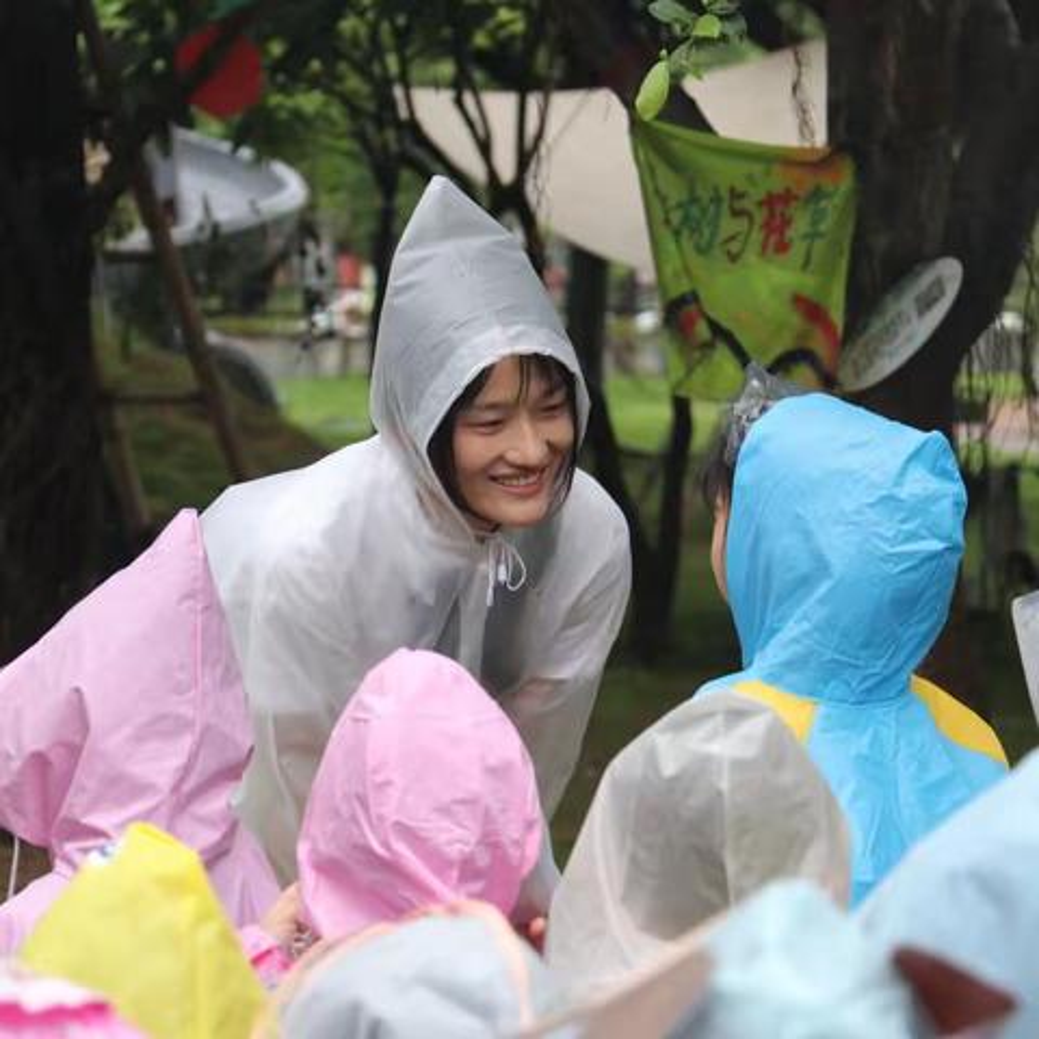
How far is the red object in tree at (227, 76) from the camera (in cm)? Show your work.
Opposite edges: (217, 25), (217, 118)
Actual size ≈ 31.0 cm
Size in the image = 118 - 25 = 93 px
Focal length ≈ 2320 px
Depth = focal length * actual size / size in the image = 2320 * 31.0 / 93 = 773.3 cm
